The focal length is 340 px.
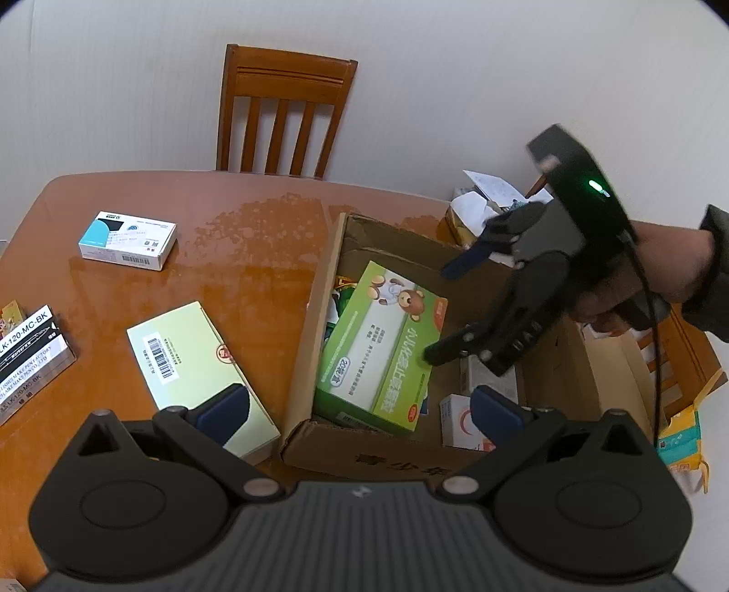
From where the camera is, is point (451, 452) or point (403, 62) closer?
point (451, 452)

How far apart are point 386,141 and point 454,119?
0.833 feet

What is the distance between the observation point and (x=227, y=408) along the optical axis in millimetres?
112

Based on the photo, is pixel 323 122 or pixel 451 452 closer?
pixel 451 452

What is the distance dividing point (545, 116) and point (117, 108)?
1.472 metres

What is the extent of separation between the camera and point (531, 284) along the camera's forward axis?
18.0cm

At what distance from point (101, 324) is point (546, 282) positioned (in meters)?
0.368

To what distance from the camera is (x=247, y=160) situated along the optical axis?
90.2 cm

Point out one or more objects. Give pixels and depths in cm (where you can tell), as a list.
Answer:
- cardboard box (315, 296)
- pale green flat box (192, 369): 22.0 cm

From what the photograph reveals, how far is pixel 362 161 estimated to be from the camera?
1.089 meters

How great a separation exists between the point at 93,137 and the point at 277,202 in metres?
0.872

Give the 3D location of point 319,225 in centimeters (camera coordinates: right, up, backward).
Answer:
(-5.8, 11.1, -45.3)

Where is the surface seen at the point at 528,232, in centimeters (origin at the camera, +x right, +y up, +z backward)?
(10.9, 4.8, -20.1)

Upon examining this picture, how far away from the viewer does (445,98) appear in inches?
37.08

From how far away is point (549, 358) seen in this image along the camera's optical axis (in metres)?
0.353

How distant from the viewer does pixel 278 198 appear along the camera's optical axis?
46.2 cm

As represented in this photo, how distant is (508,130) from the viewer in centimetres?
106.5

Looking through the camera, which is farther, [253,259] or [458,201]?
[458,201]
